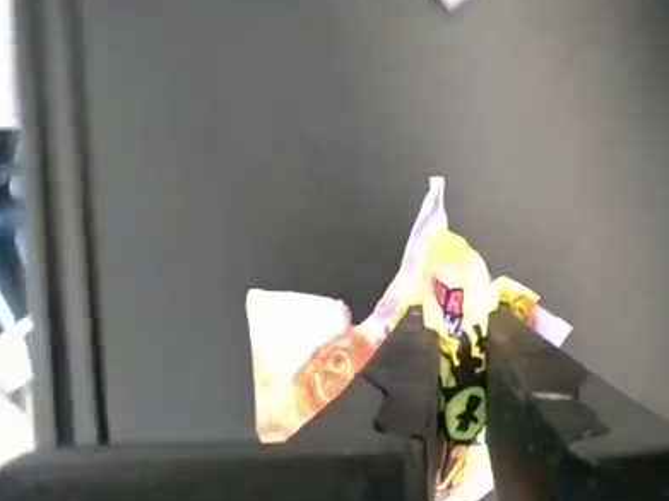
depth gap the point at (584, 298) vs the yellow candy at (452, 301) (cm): 7.0
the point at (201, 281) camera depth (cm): 18.3
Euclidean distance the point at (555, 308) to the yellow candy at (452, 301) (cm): 8.7
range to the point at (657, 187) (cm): 16.8
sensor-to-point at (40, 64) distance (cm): 18.6
